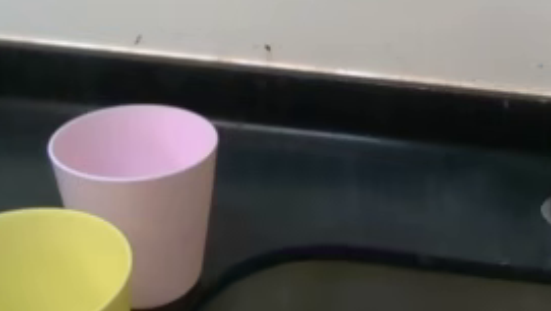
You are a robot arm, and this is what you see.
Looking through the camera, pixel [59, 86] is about 52.5cm away.
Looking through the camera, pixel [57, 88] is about 52.6cm away.
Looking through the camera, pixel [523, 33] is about 44.8cm away.
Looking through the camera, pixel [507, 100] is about 45.8cm away.
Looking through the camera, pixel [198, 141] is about 34.0cm away.
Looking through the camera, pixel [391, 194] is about 42.6cm away.
